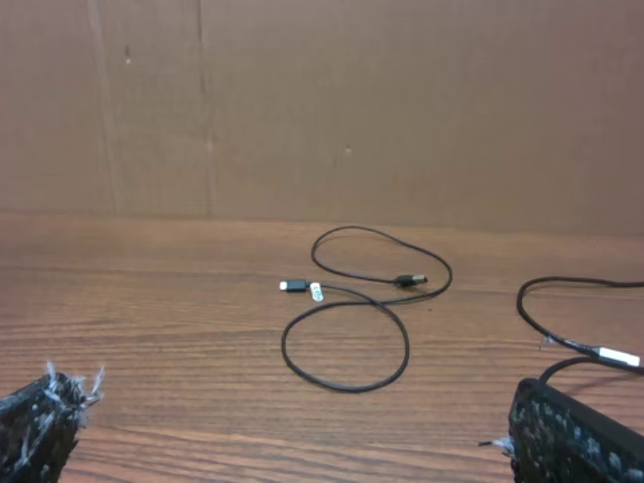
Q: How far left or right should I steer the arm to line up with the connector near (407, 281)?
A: For the fingers to line up with the connector near (407, 281), the hand should shift 11.2 cm to the right.
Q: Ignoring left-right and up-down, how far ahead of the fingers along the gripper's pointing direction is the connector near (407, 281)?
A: The forward offset of the connector near (407, 281) from the gripper's fingertips along the approach axis is 33.9 cm.
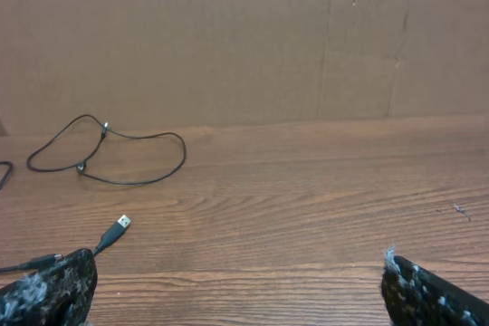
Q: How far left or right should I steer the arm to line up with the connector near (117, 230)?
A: For the fingers to line up with the connector near (117, 230), the hand should shift 14.7 cm to the left.
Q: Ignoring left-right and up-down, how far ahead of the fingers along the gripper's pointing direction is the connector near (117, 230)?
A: The forward offset of the connector near (117, 230) from the gripper's fingertips along the approach axis is 20.2 cm.
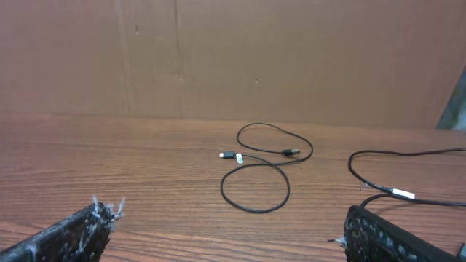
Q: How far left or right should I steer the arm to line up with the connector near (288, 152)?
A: For the fingers to line up with the connector near (288, 152), the hand should shift 11.2 cm to the right.
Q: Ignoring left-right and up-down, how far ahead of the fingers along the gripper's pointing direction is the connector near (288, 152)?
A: The forward offset of the connector near (288, 152) from the gripper's fingertips along the approach axis is 33.9 cm.
